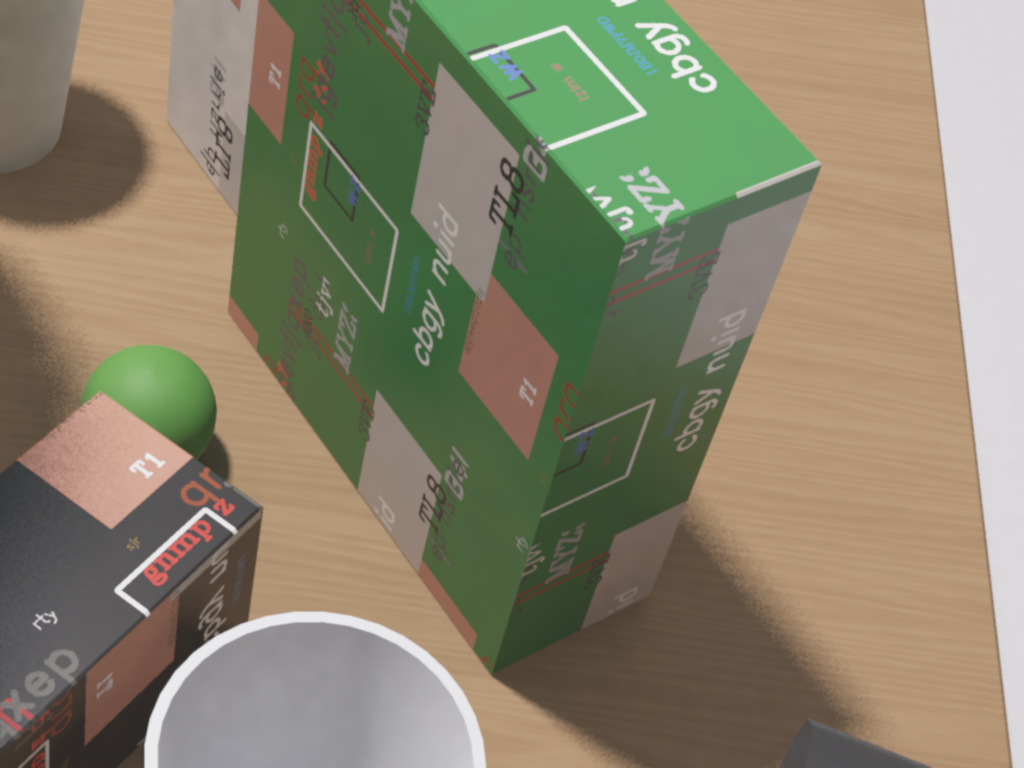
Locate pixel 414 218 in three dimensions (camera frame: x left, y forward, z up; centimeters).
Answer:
(2.7, 57.5, 4.6)

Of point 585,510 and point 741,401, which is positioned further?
point 741,401

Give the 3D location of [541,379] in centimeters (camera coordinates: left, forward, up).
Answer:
(-0.8, 54.8, 0.1)

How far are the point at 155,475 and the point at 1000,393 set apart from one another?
1204 mm

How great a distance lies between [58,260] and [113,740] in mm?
202

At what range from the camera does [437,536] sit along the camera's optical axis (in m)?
0.637

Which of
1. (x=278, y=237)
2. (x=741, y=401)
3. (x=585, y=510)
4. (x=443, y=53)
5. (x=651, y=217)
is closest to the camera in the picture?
(x=651, y=217)

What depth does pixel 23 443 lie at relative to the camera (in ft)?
2.184

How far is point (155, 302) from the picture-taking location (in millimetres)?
713

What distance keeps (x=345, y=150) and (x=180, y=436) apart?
109mm

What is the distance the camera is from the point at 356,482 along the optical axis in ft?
2.212

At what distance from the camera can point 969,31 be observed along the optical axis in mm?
1968

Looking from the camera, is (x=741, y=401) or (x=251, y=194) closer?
(x=251, y=194)

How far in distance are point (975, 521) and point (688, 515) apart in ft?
0.337

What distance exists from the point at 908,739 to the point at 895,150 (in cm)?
27.3

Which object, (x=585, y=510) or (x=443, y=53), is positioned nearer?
(x=443, y=53)

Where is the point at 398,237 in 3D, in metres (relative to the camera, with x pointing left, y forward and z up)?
(0.032, 0.587, 0.042)

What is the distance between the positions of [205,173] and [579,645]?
0.761 ft

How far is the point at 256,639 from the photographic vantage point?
0.536m

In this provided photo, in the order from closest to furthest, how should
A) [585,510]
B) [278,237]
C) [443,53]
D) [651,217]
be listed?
[651,217] → [443,53] → [585,510] → [278,237]

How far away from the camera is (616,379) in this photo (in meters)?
0.540

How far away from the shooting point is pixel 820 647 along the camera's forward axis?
669 millimetres

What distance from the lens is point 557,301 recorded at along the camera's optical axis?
1.727ft
